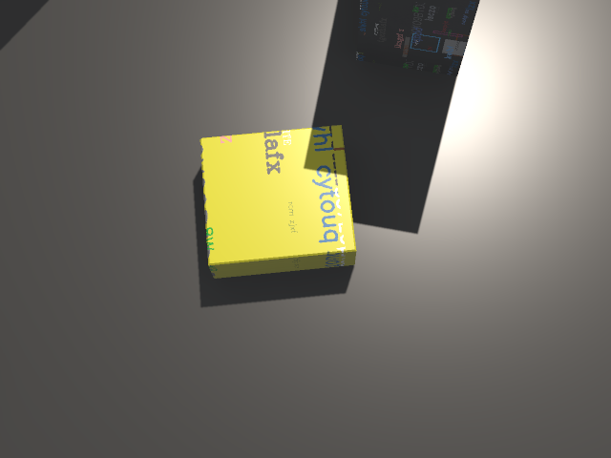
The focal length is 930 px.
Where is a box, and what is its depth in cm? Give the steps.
Location: (277, 201)
Opposite edges: (204, 208), (348, 194)
Apparent size = √((348 - 204)² + (208 - 194)²) = 145 px
Physical size ≈ 7.5 cm
Depth = focal length × physical size / apparent size = 930 × 7.5 / 145 = 48.1 cm
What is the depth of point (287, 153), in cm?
49.2
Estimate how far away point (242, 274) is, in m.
0.496
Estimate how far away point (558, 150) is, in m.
0.519
